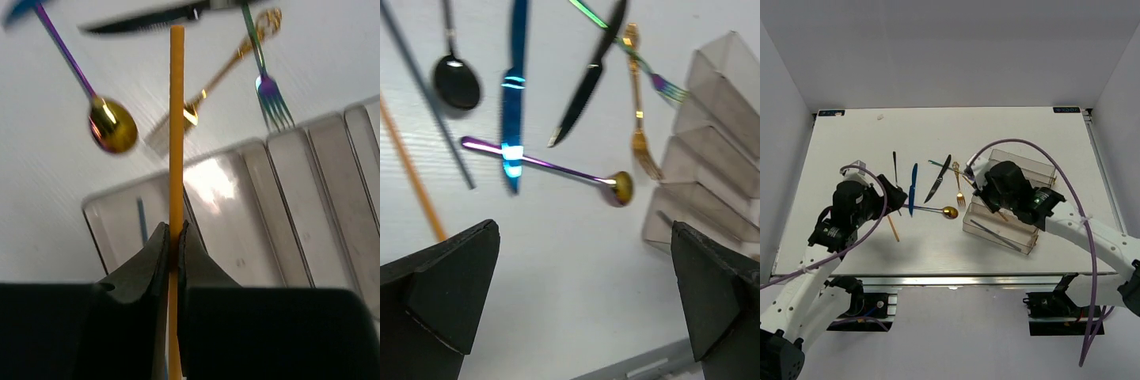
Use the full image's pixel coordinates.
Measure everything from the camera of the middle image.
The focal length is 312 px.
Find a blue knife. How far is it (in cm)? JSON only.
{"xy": [513, 95], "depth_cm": 29.5}
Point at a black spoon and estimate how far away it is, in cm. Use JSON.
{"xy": [457, 80], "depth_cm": 25.7}
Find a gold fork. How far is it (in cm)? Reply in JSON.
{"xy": [637, 119], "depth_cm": 39.5}
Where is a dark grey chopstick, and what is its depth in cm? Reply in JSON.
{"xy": [433, 104], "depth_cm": 25.8}
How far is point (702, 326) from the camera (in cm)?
10.5
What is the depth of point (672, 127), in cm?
43.5
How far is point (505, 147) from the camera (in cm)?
28.9
